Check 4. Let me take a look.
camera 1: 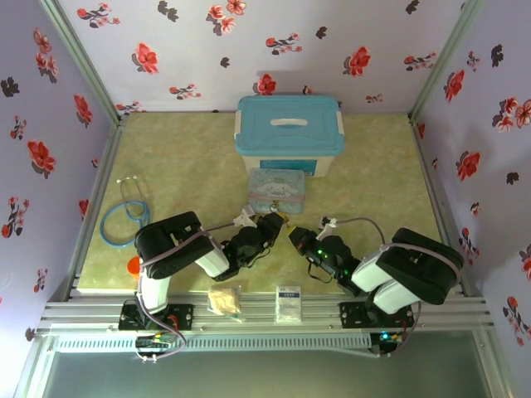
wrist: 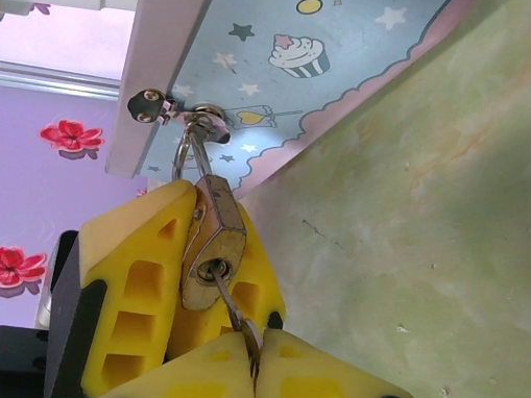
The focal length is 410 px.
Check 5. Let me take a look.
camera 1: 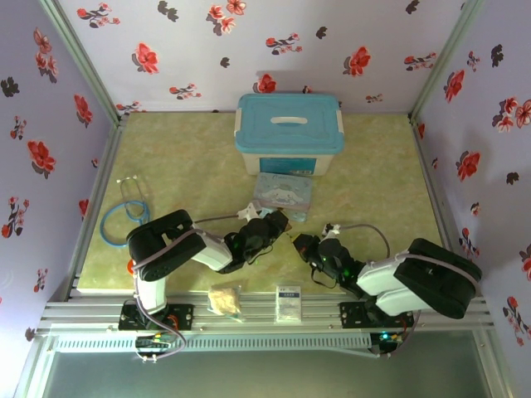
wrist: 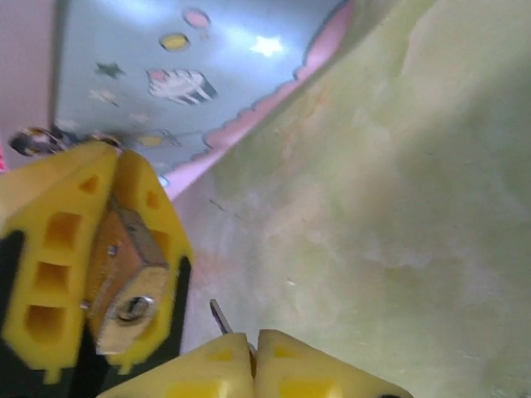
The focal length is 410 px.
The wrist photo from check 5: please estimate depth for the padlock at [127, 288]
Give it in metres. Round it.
0.10

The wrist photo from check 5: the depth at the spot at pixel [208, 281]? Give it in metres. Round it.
0.22

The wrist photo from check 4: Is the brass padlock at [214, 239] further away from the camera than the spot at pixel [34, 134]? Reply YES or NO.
NO

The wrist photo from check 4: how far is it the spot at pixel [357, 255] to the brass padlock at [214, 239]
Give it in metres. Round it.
0.08

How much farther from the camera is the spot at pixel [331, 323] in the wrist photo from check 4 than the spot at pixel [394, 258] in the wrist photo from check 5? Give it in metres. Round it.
0.07

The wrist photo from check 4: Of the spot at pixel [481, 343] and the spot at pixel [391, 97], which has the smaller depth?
spot at pixel [481, 343]

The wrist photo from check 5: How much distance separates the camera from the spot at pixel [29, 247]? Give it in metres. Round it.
0.10

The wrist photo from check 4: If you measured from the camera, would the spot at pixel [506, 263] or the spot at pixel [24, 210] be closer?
spot at pixel [506, 263]

